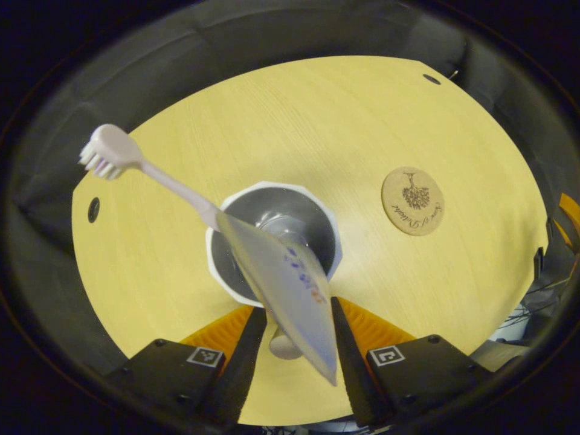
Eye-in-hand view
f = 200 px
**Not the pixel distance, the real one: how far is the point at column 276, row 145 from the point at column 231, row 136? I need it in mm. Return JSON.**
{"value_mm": 76}

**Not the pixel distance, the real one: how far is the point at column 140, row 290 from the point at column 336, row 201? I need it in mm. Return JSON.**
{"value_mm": 330}

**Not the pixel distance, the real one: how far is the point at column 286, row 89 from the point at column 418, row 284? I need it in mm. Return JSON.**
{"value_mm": 406}

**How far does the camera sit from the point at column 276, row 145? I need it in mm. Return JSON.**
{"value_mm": 249}

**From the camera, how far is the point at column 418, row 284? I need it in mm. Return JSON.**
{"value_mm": 200}

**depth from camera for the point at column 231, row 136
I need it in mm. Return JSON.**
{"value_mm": 259}

